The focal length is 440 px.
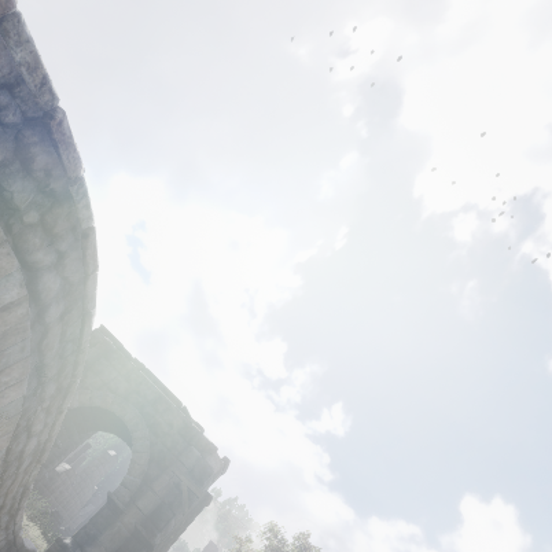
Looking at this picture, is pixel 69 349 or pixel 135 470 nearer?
pixel 69 349

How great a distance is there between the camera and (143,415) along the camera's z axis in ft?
55.3

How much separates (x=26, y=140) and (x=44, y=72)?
513 mm

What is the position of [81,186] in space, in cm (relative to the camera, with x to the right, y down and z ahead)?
(-164, -77, 371)

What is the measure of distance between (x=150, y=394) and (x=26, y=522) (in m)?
5.52

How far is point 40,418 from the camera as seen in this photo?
244 inches

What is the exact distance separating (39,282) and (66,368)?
2036 mm

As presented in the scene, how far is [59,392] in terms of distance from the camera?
20.0 ft

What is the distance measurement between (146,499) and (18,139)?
1483 centimetres

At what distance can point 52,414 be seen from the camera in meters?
6.42

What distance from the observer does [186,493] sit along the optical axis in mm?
13889

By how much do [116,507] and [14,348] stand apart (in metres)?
12.6

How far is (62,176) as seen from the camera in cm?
351

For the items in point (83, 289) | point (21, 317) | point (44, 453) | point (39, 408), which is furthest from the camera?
point (44, 453)

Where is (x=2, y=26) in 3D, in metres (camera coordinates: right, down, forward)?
(-1.52, -1.38, 2.41)

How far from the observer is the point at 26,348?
472 cm

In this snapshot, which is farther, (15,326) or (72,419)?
(72,419)

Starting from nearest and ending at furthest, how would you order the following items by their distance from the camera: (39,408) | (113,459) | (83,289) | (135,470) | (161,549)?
1. (83,289)
2. (39,408)
3. (161,549)
4. (135,470)
5. (113,459)

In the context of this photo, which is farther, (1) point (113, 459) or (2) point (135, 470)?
(1) point (113, 459)

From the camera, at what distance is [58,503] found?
110 feet

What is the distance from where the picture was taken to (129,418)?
16589mm

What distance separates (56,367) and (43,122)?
354 cm

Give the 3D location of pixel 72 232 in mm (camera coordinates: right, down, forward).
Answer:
(-1874, -408, 4064)
